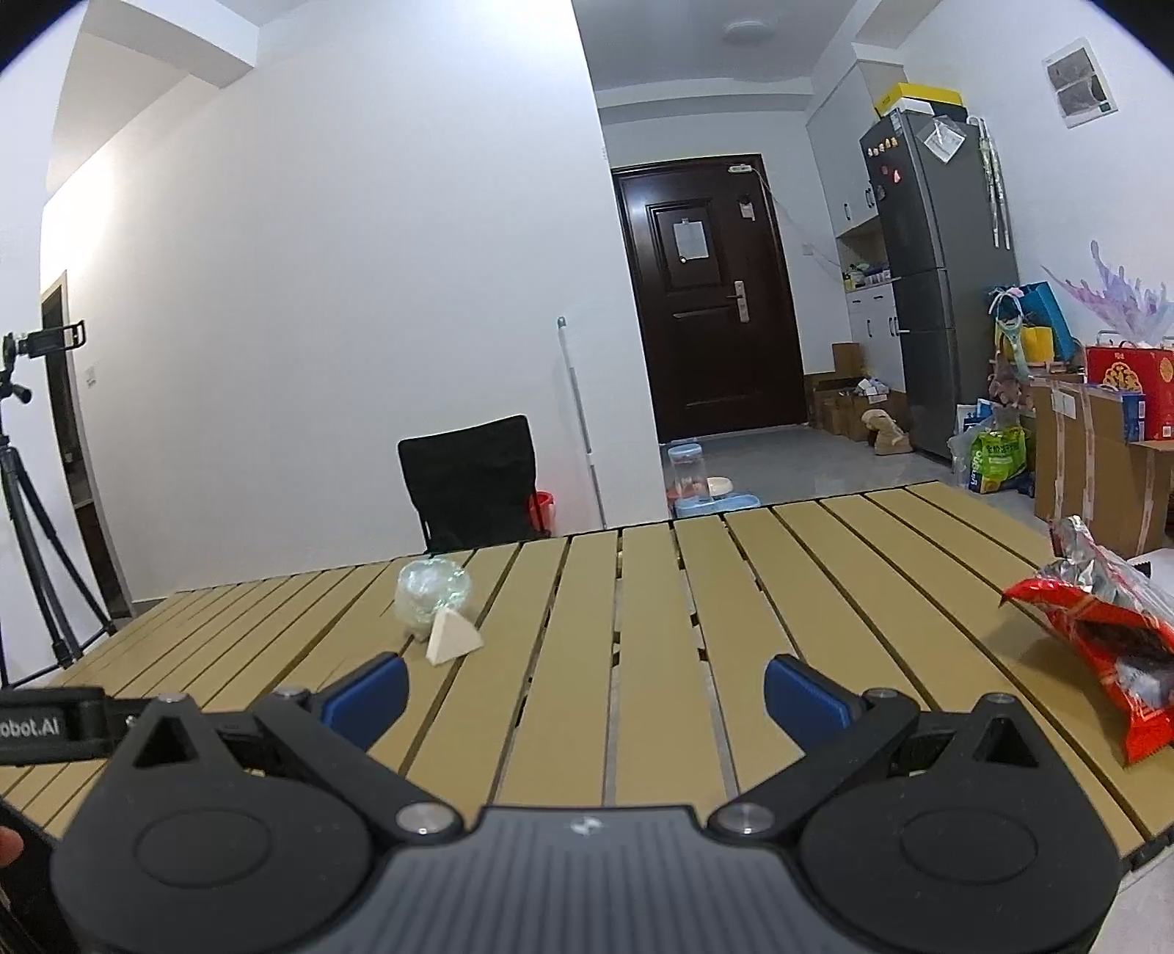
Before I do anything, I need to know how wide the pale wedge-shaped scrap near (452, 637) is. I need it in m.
0.039 m

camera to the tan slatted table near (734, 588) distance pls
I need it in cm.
43.9 cm

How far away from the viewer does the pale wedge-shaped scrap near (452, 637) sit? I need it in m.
0.402 m

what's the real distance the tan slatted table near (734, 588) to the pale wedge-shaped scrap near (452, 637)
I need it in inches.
9.1 in

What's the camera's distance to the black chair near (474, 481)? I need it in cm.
136.7 cm

